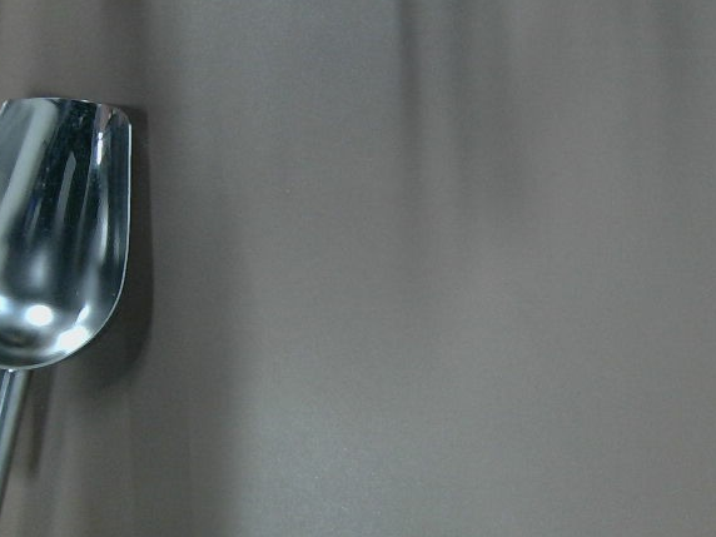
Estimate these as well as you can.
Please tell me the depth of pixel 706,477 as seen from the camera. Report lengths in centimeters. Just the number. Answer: 33.7
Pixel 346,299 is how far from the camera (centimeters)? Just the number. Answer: 32.7
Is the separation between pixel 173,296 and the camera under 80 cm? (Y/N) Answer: Y
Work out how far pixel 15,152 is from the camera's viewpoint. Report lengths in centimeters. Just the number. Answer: 29.3
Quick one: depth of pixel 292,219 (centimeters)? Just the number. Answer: 32.4
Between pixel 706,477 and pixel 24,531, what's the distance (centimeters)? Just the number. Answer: 39.1
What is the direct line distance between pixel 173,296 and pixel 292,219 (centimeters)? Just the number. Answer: 8.0
